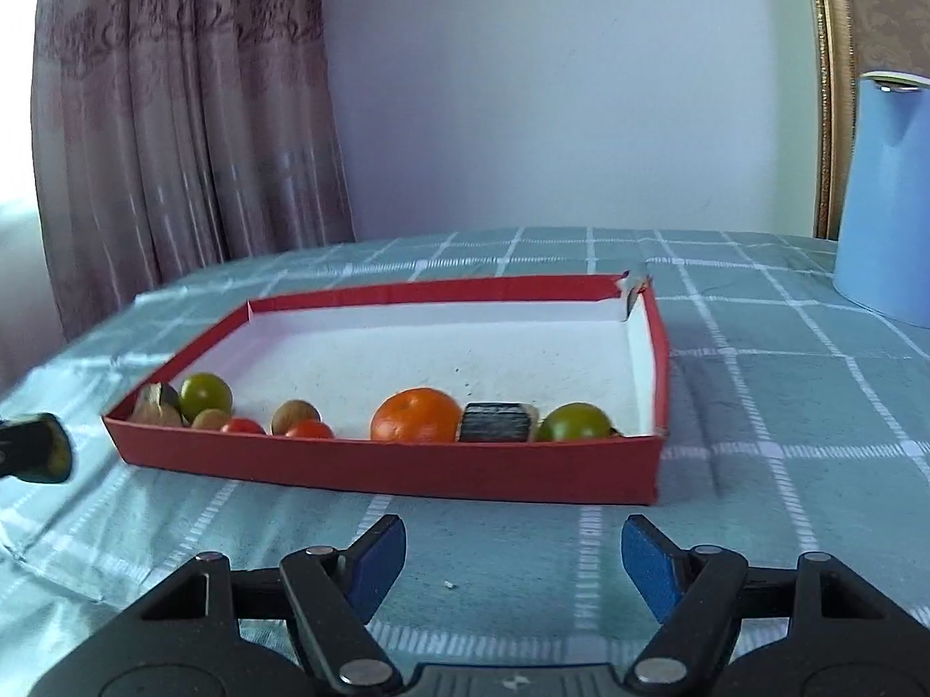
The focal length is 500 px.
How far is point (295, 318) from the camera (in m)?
0.383
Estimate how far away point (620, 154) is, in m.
0.998
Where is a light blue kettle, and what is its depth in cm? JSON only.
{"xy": [909, 201], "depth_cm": 30.9}
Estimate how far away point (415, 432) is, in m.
0.208
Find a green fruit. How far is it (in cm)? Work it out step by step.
Location: (570, 422)
Edges: (542, 423), (609, 419)
Span in pixels = sqrt((609 - 542)^2 + (423 - 419)^2) = 67 px
Physical span: about 2.7 cm
Depth = focal length * physical span / span in pixels = 500 * 2.7 / 67 = 20.1 cm
